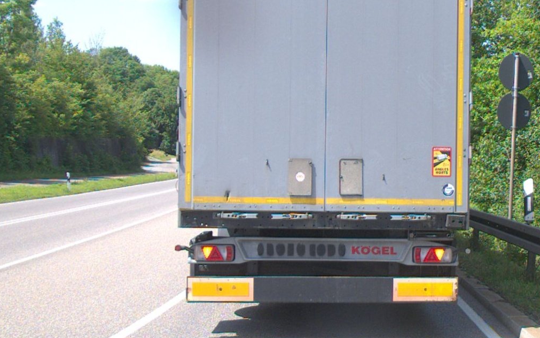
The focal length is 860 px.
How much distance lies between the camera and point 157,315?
9027 mm

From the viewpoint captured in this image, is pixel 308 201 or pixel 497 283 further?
pixel 497 283

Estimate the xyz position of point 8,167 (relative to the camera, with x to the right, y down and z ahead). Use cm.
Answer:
(-1775, -10, 6122)

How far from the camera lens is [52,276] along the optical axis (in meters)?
12.2

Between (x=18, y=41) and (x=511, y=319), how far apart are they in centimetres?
6508

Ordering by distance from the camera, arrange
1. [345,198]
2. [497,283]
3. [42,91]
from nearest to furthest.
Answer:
[345,198] < [497,283] < [42,91]

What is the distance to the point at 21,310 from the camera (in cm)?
941

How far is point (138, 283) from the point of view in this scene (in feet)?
37.6

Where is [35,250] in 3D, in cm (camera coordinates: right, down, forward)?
(-410, 136, 1576)

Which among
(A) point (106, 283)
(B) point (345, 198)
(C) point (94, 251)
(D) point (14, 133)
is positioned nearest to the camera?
(B) point (345, 198)

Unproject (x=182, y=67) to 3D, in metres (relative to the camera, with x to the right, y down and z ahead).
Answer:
(-0.73, -0.82, 7.44)

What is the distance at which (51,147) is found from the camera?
244ft

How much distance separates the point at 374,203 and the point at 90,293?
4.48 m

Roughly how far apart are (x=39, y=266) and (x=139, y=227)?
7.46 metres

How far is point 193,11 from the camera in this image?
7.53 meters

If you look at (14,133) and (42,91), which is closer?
(14,133)

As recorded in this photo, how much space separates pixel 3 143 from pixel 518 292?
187ft

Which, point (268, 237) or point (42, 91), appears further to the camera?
point (42, 91)

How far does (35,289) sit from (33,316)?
1.99m

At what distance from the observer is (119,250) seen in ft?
50.8

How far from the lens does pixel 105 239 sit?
57.8 feet

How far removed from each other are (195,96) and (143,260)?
7038 millimetres

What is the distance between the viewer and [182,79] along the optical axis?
751 centimetres
